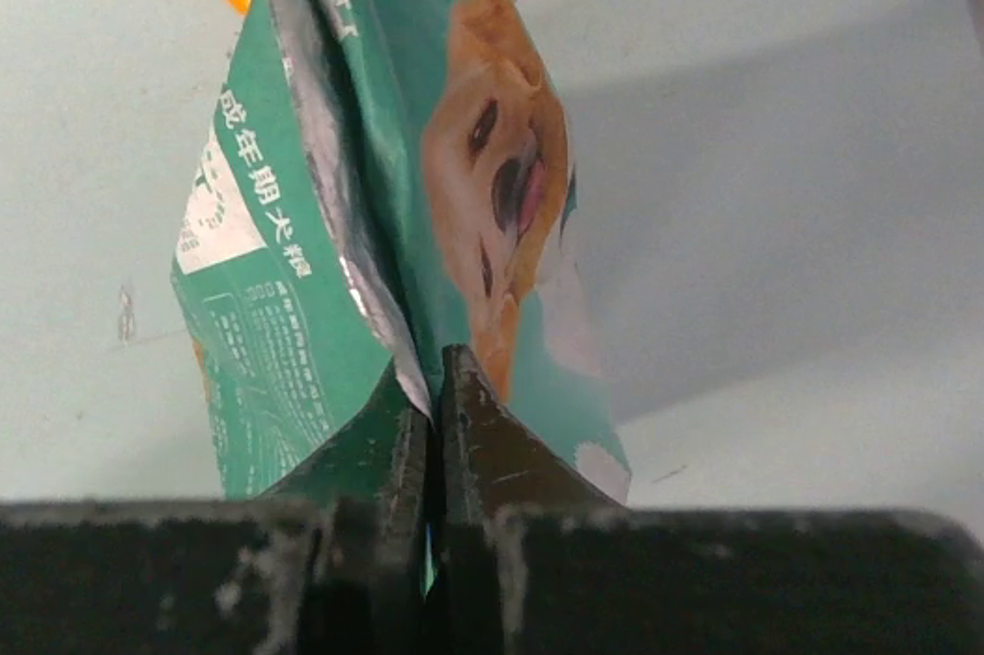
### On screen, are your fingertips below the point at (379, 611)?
no

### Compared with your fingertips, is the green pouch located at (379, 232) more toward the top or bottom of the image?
top

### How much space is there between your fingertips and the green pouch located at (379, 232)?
2.8 centimetres

